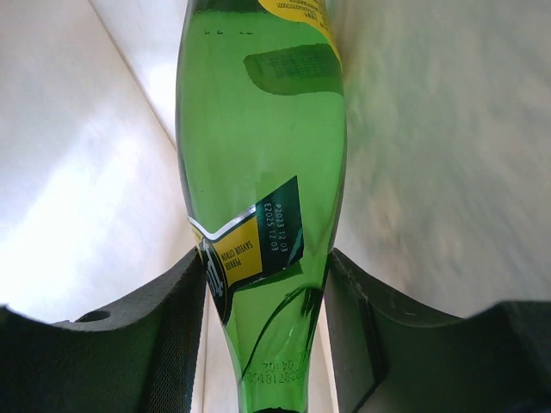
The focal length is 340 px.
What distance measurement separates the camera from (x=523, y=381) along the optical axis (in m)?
0.038

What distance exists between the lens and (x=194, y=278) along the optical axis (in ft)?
0.367

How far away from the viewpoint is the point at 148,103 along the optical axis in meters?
0.255

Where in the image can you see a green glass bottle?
(258, 155)

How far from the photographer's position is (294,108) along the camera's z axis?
0.103 m

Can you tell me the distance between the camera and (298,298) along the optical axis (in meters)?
0.115

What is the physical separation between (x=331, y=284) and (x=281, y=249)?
0.027 m

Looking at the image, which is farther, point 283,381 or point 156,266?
point 156,266

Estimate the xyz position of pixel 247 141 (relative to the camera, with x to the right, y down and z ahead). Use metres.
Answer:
(-0.009, -0.020, 0.104)

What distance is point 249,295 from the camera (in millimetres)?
113

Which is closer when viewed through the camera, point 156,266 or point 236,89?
point 236,89

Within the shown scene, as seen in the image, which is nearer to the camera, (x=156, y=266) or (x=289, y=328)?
(x=289, y=328)

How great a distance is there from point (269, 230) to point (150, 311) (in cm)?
4.5

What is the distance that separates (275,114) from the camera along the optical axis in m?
0.103

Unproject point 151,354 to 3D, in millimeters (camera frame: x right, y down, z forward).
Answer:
(-26, 31, 71)

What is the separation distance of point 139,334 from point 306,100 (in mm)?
78

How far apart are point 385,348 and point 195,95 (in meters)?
0.087

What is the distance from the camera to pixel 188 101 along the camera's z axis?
0.106m
